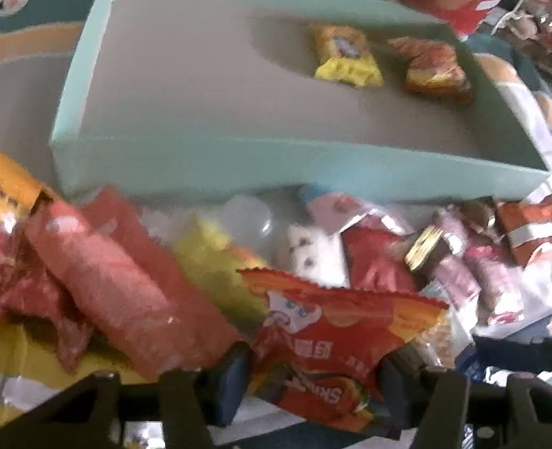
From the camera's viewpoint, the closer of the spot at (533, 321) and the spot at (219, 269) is the spot at (219, 269).
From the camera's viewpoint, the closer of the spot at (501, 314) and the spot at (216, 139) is the spot at (216, 139).
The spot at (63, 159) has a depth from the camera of 19 centimetres.
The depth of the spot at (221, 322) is 18 centimetres.
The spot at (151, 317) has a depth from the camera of 17 centimetres.
